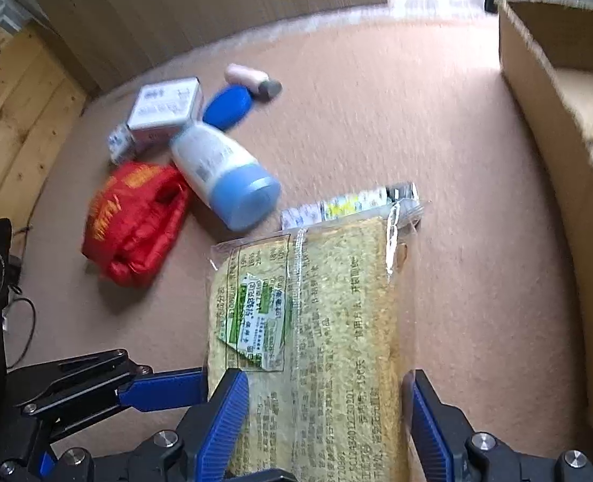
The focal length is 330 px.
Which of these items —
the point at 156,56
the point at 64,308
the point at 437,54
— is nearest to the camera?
the point at 437,54

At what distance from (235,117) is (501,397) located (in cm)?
28.2

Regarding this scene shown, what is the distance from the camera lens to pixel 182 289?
22.8cm

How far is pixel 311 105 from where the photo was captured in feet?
0.827

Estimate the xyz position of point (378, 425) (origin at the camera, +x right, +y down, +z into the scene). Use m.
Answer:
(0.025, 0.057, 0.088)

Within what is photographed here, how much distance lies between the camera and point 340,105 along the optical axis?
0.784 ft

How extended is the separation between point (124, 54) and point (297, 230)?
0.550m

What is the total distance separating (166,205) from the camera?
9.65 inches

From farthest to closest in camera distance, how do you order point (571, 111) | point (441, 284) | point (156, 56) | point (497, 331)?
point (156, 56) > point (441, 284) > point (497, 331) > point (571, 111)

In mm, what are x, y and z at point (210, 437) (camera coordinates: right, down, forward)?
(-24, 50, 73)

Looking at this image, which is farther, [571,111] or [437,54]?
[437,54]

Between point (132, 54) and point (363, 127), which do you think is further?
point (132, 54)

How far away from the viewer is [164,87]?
30.4cm

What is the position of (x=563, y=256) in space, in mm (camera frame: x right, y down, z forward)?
(139, 2, 132)

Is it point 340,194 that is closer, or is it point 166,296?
point 340,194

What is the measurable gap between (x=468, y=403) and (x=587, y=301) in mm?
79

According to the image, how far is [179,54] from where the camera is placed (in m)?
0.438

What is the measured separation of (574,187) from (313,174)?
159mm

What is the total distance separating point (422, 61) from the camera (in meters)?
0.228

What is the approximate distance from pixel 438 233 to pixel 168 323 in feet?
0.623

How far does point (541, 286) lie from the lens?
0.133m

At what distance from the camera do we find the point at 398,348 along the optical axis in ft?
0.325

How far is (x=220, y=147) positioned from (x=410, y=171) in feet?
0.436
